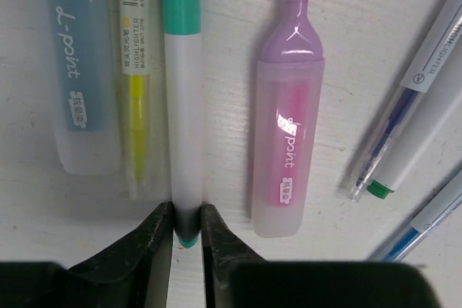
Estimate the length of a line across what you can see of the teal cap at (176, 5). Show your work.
True size ≈ 1.2 cm
Endpoints: (162, 5), (200, 5)
Size in pixels = 200 - 162 = 38 px
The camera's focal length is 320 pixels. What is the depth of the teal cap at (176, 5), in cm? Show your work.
Distance = focal length · true size / size in pixels = 320 · 1.2 / 38 = 10.1 cm
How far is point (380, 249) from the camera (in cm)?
17.3
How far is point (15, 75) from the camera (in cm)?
11.5
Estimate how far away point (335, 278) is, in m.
0.033
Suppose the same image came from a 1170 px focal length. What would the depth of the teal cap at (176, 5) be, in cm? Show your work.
Distance = focal length · true size / size in pixels = 1170 · 1.2 / 38 = 36.9 cm
